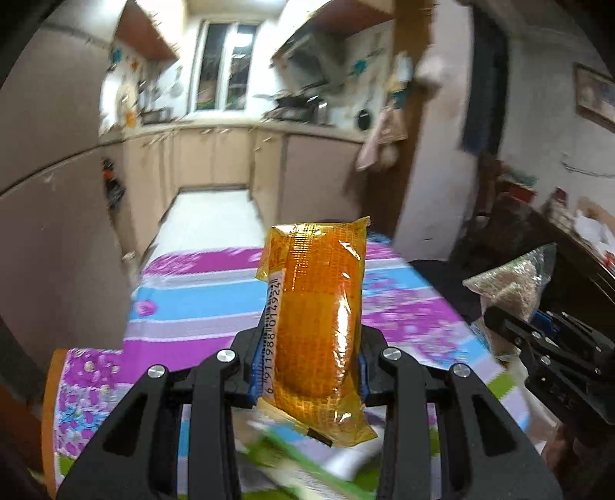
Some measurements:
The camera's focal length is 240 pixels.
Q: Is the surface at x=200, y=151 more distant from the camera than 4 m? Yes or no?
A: No.
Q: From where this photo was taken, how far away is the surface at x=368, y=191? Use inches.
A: 52.4 in.
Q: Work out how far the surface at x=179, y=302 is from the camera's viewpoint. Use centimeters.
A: 34.1 cm.
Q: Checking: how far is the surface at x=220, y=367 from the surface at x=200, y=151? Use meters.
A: 2.653 m.
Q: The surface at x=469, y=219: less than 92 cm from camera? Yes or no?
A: No.
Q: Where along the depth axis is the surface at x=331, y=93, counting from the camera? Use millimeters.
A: 1633 mm.
